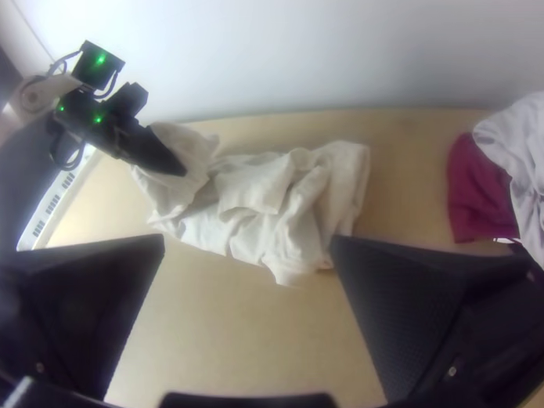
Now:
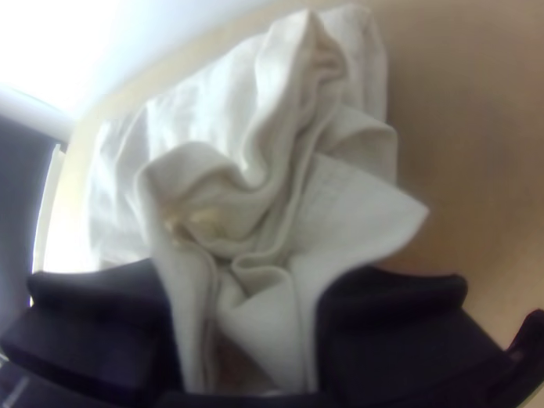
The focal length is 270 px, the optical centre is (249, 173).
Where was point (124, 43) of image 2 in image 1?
[192, 94]
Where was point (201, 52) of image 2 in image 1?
[256, 125]
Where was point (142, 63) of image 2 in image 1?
[196, 112]
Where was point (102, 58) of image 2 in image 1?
[168, 95]
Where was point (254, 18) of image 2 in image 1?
[290, 118]
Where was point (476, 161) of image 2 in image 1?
[363, 191]
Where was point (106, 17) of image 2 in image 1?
[191, 72]
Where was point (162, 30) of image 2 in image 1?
[223, 97]
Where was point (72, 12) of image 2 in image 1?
[168, 56]
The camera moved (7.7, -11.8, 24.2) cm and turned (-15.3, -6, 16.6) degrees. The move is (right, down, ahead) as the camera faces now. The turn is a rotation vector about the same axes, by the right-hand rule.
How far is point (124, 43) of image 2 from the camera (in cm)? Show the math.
Match in image 1: (192, 94)
Lens distortion: too large to triangulate
Depth by eye: about 48.2 cm
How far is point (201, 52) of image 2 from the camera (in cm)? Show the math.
Match in image 1: (256, 125)
Lens distortion: too large to triangulate
Depth by eye: about 29.2 cm
